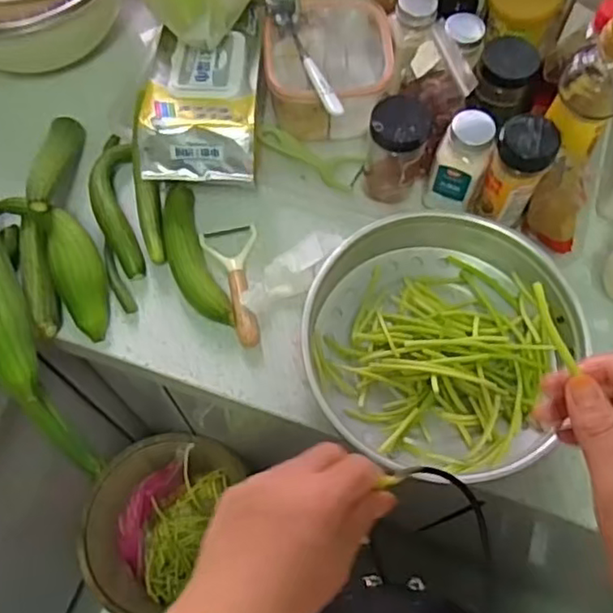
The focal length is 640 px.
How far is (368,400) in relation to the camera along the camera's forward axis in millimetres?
621

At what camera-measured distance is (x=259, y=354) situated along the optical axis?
2.097 ft

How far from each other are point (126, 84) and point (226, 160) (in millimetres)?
223

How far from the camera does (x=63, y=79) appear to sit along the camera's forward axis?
76.7 centimetres

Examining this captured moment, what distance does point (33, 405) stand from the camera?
1.900ft

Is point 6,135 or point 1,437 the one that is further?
point 6,135

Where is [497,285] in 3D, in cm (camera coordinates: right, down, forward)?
(19.8, -2.1, 66.5)

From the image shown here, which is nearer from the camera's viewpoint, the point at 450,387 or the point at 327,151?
the point at 450,387

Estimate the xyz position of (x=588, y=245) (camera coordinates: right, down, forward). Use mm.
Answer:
(301, -65, 684)

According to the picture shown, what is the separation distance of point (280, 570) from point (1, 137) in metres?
0.640

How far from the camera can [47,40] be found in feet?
2.511

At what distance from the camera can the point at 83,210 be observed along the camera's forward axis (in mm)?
692

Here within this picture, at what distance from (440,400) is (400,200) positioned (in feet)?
0.745

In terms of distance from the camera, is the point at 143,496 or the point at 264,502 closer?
the point at 264,502

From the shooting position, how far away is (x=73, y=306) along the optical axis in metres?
0.621

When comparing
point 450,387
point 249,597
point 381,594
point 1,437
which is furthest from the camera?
point 1,437

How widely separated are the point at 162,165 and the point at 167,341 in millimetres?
175

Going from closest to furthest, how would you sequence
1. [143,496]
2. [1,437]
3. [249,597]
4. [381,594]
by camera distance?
[249,597]
[381,594]
[1,437]
[143,496]

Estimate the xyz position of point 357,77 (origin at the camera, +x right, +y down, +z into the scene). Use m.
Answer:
(0.061, -0.273, 0.764)

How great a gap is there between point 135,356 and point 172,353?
3.5 centimetres

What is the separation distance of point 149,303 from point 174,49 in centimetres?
27.1

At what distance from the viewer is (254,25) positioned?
70.9cm

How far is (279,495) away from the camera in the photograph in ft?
1.072
